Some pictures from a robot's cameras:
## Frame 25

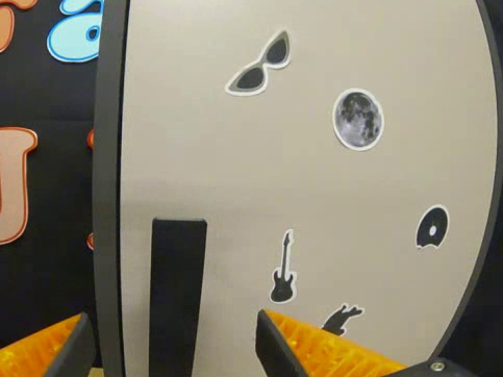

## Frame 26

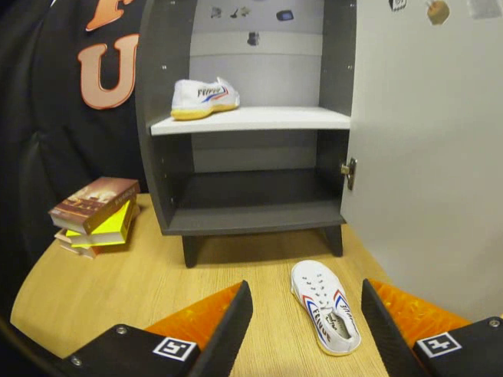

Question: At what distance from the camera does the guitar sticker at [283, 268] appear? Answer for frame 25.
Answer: Around 23.3 cm.

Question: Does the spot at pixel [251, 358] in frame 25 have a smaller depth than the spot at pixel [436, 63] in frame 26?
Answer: No.

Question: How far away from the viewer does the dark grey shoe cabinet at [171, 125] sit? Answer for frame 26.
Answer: Around 35.2 cm.

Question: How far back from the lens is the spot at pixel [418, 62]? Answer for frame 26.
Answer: Around 19.2 cm.

